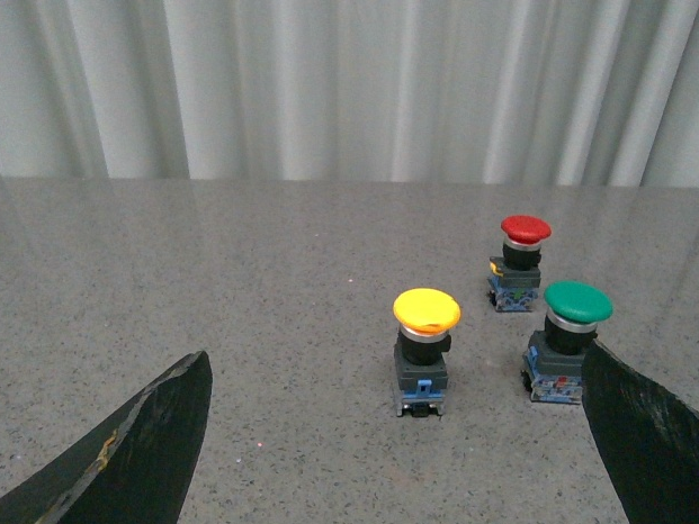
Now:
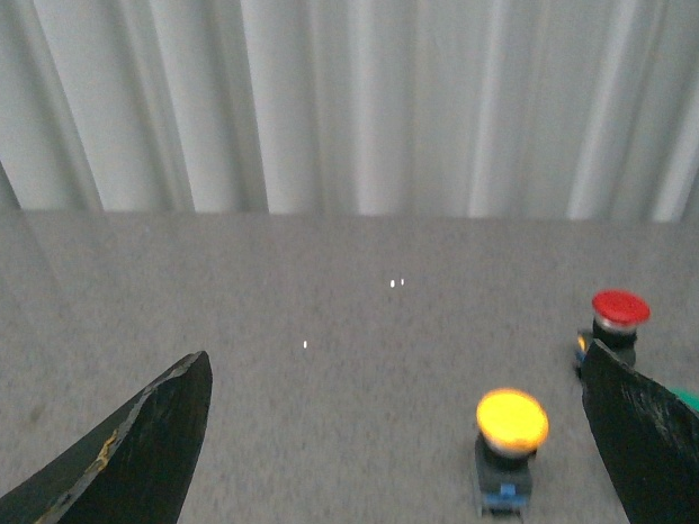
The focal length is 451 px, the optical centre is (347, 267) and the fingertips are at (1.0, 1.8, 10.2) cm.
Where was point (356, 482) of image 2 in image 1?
[277, 398]
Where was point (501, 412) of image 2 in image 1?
[416, 303]
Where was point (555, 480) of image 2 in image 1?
[470, 384]
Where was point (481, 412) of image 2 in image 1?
[397, 305]
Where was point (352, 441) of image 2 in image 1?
[274, 364]
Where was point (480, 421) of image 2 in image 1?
[396, 313]
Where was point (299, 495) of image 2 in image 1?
[218, 412]
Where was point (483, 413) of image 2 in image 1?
[399, 305]
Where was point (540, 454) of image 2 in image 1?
[457, 362]
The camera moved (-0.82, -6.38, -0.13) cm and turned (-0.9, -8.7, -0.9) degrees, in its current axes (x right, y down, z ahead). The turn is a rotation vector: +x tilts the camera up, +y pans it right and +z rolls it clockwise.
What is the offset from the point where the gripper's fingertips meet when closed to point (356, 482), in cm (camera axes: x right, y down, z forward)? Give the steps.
Match in image 1: (277, 398)
Lens distortion: small
Without the rotation = (277, 398) rotated by (0.9, 8.7, 0.9) degrees = (344, 388)
Parallax in y = 388 − 482 = -94 px
Pixels from centre = 388 − 267 = 121 px
Depth = (focal length × move down − pixels from centre × move ahead) ÷ parallax = (451 × (-6.38) − 121 × (-0.13)) ÷ (-94) = (-2877.38 − (-15.73)) ÷ (-94) = -2861.65 ÷ (-94) = 30.4 cm
Right of the camera = (x − centre x) × depth ÷ focal length = (356 − 347) × 30.4 ÷ 451 = 0.6 cm
Down from the camera = (y − centre y) × depth ÷ focal length = (482 − 267) × 30.4 ÷ 451 = 14.5 cm
Offset = (right, down, depth) − fingertips = (0.6, 14.5, 30.4) − (1.0, 1.8, 10.2) = (-0.4, 12.7, 20.2) cm
Between the fingers? no
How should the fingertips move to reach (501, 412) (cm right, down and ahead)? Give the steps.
Match in image 1: (416, 303)
Lens distortion: small
Without the rotation = (416, 303) rotated by (0.9, 8.7, 0.9) degrees = (488, 299)
Parallax in y = 299 − 412 = -113 px
Pixels from centre = 299 − 267 = 32 px
Depth = (focal length × move down − pixels from centre × move ahead) ÷ parallax = (451 × (-6.38) − 32 × (-0.13)) ÷ (-113) = (-2877.38 − (-4.16)) ÷ (-113) = -2873.22 ÷ (-113) = 25.4 cm
Right of the camera = (x − centre x) × depth ÷ focal length = (501 − 347) × 25.4 ÷ 451 = 8.7 cm
Down from the camera = (y − centre y) × depth ÷ focal length = (412 − 267) × 25.4 ÷ 451 = 8.2 cm
Offset = (right, down, depth) − fingertips = (8.7, 8.2, 25.4) − (1.0, 1.8, 10.2) = (7.7, 6.4, 15.2) cm
Between the fingers? no
